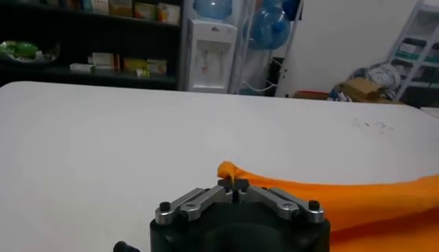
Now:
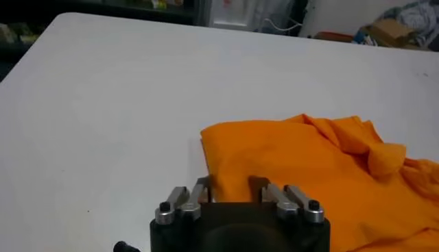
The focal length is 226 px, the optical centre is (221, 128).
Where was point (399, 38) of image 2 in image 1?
[371, 93]
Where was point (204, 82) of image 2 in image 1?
[125, 138]
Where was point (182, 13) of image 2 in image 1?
[166, 80]
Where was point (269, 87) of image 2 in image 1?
[193, 141]
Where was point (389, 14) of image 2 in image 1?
[358, 73]
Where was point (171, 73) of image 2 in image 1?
[95, 131]
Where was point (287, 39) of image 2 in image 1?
[231, 97]
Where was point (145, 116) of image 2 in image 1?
[43, 173]
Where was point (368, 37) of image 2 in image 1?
[342, 93]
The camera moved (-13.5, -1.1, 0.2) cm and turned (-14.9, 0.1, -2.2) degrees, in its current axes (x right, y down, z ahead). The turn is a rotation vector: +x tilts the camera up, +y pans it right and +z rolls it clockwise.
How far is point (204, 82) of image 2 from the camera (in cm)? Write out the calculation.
Same point in image 1: (125, 138)
Lens distortion: small
Without the rotation = (125, 138) rotated by (14.9, -0.1, 2.2) degrees = (123, 75)
Disparity in x = 123 - 204 = -81 px
Pixels from centre = 123 - 221 = -98 px
Depth = (focal length * move right - pixels from centre * move ahead) / disparity = (226 * (-13.5) - (-98) * 0.2) / (-81) = (-3051 - (-19.6)) / (-81) = -3031.4 / (-81) = 37.4 cm
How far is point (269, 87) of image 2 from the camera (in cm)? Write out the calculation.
Same point in image 1: (193, 141)
Lens distortion: small
Without the rotation = (193, 141) rotated by (14.9, -0.1, 2.2) degrees = (193, 80)
Disparity in x = 193 - 269 = -76 px
Pixels from centre = 193 - 221 = -28 px
Depth = (focal length * move right - pixels from centre * move ahead) / disparity = (226 * (-13.5) - (-28) * 0.2) / (-76) = (-3051 - (-5.6)) / (-76) = -3045.4 / (-76) = 40.1 cm
